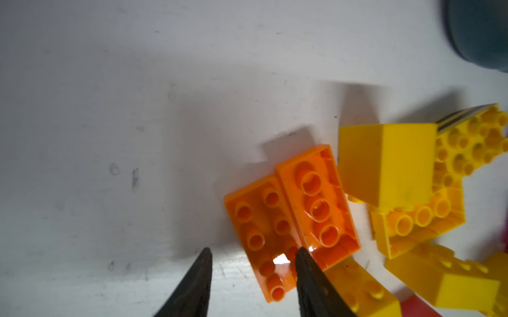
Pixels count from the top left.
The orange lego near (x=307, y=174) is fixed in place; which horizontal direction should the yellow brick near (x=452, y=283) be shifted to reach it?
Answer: left
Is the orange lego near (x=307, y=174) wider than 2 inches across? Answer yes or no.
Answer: no
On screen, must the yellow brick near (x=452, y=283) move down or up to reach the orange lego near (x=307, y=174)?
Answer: up
